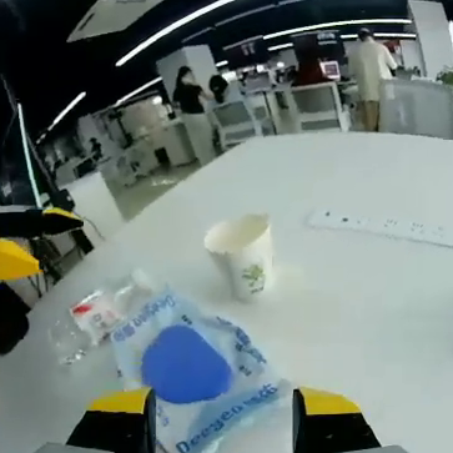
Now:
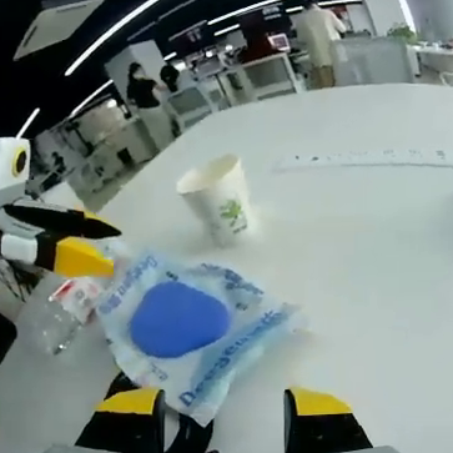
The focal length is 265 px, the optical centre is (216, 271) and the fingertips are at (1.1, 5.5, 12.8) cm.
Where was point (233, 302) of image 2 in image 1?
[238, 364]
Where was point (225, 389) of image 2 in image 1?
[216, 447]
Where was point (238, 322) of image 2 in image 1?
[240, 385]
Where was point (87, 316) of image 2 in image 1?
[101, 339]
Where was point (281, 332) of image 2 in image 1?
[273, 409]
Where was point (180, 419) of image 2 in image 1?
out of view
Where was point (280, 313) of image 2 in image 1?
[276, 389]
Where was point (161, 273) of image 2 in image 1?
[177, 316]
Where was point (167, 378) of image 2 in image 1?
[168, 424]
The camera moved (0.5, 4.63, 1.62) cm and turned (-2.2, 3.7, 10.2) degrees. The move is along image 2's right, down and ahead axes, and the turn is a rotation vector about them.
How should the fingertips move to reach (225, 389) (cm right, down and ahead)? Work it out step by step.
Same point in image 1: (216, 447)
Lens distortion: too large to triangulate
Estimated depth ≈ 13.7 cm
Right of the camera ≈ 0.5 cm
Down from the camera ≈ 6.6 cm
Offset = (right, down, depth) − fingertips = (0.5, 6.6, 13.7) − (1.1, 5.5, 12.8) = (-0.6, 1.1, 0.9) cm
Is that point where the fingertips would close? maybe
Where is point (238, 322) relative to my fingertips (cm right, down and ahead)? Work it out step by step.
Same point in image 1: (240, 385)
Lens distortion: too large to triangulate
Estimated depth ≈ 19.3 cm
Right of the camera = (x − centre x) × depth / focal length = (238 − 216) × 19.3 / 265 = 1.6 cm
Down from the camera = (y − centre y) × depth / focal length = (322 − 271) × 19.3 / 265 = 3.7 cm
Offset = (right, down, depth) − fingertips = (1.6, 3.7, 19.3) − (1.1, 5.5, 12.8) = (0.5, -1.8, 6.5) cm
Is that point where the fingertips would close? no
